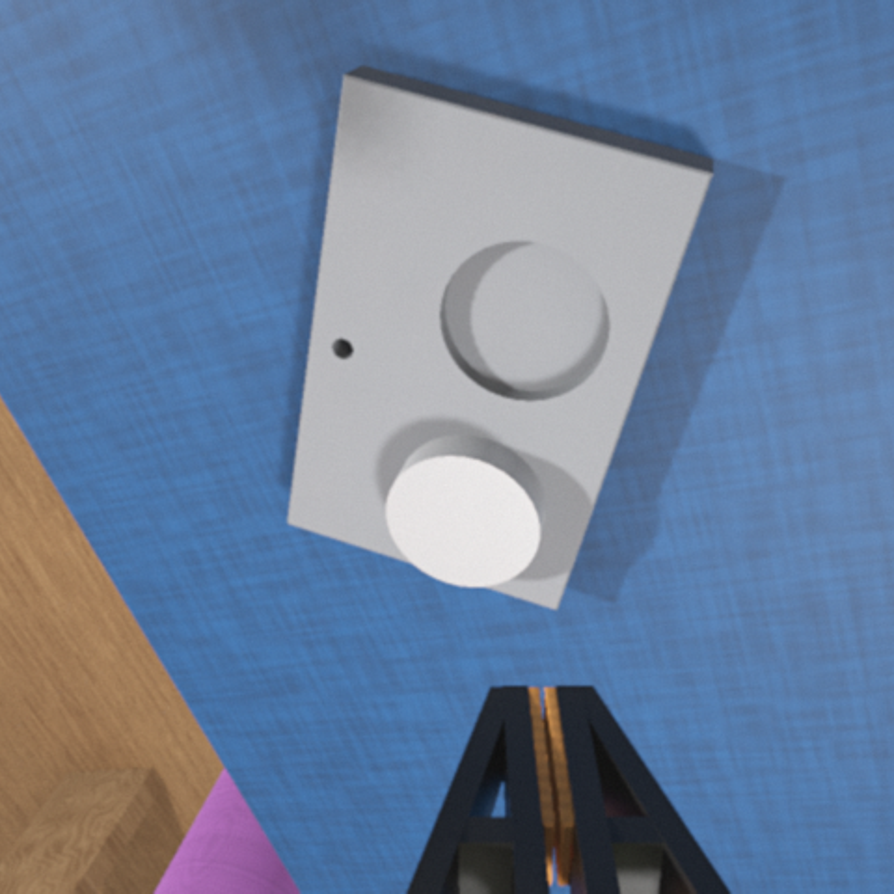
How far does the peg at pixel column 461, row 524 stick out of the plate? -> Roughly 1.0 cm.
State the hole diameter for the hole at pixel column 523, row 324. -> Roughly 3.7 cm.
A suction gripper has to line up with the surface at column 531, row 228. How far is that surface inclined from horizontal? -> Roughly 0°.
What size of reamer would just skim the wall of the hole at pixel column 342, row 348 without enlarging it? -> Roughly 0.5 cm.
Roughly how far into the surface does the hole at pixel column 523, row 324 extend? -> Roughly 0.5 cm.
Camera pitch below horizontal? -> Roughly 56°.
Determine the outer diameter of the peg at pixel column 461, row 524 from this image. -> Roughly 3.7 cm.
